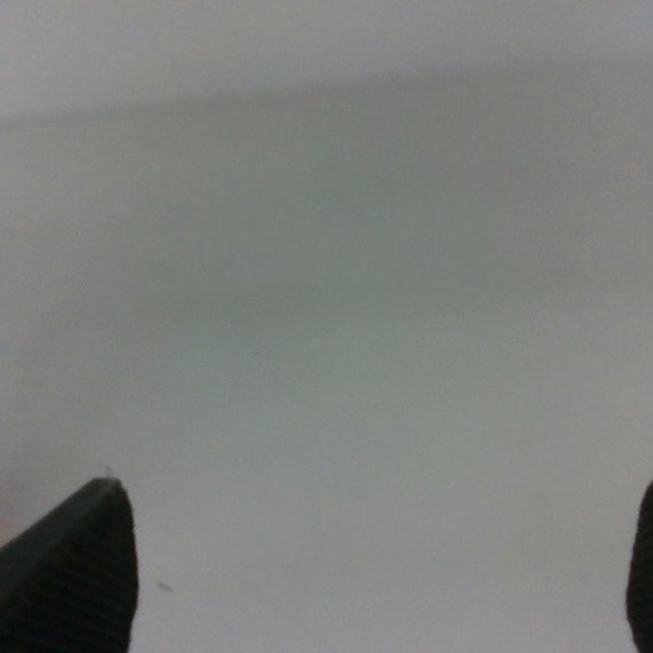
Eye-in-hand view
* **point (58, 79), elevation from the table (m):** 0.054
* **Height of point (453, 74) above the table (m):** 0.027
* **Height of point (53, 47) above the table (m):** 0.083
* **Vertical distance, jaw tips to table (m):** 0.342
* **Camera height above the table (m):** 0.460
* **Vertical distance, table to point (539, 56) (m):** 0.042
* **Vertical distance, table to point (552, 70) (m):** 0.019
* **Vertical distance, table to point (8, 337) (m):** 0.000
